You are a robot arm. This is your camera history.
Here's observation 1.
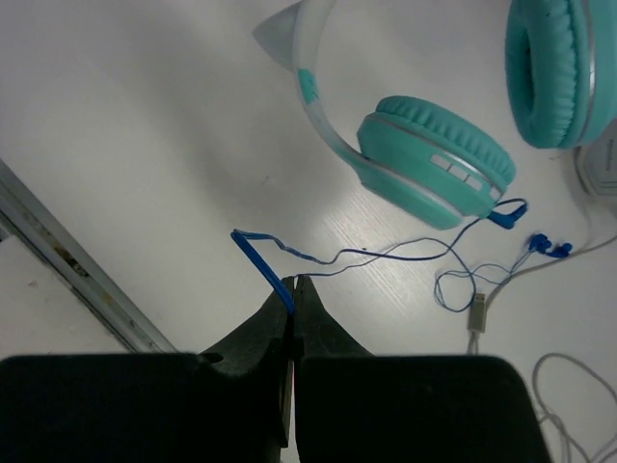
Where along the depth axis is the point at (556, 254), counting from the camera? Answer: approx. 496 millimetres
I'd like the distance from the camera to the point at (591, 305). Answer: approx. 510 millimetres
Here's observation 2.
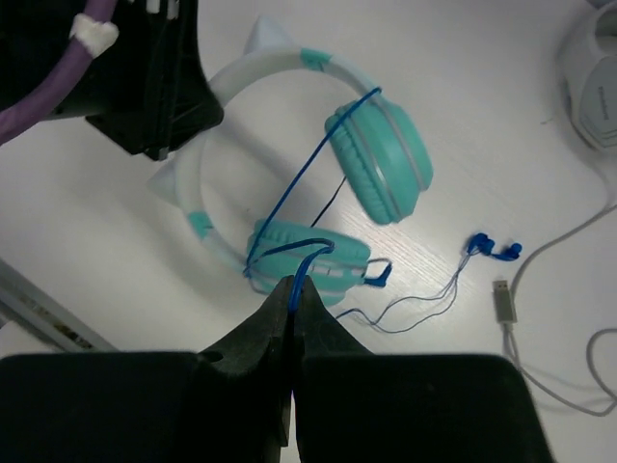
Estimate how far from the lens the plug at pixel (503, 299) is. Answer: approx. 422 millimetres
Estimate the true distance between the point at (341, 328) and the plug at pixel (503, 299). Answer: approx. 392 millimetres
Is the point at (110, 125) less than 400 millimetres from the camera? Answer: yes
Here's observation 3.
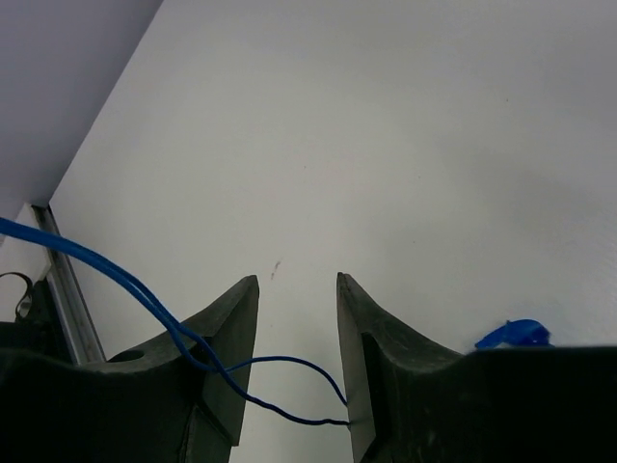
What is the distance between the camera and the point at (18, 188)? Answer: approx. 588 millimetres
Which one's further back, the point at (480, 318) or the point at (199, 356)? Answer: the point at (480, 318)
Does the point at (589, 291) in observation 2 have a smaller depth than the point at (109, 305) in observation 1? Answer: no
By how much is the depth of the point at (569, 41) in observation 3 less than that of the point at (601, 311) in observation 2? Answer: 251 millimetres
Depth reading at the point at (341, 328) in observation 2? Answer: approx. 93 millimetres
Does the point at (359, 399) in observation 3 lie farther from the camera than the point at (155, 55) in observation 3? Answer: no
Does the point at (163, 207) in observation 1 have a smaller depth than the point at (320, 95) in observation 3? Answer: no
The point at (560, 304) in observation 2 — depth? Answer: approx. 437 millimetres
